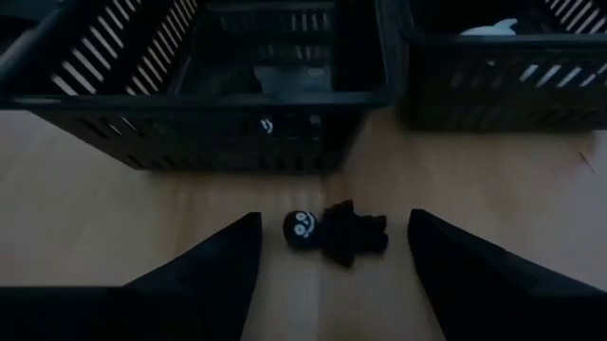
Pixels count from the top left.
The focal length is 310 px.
Which direction and how far sideways to align the fingertips with the black basket near [519, 81] in centimeters? Positive means right.
6.3
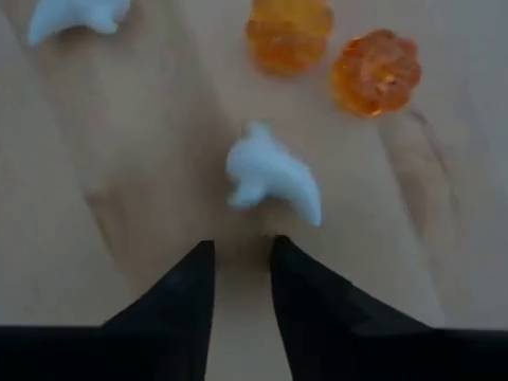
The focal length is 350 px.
Which direction and how far sideways to align the fingertips with the white ghost near [267, 174] in centimeters? Use signs: + is right.
0.5
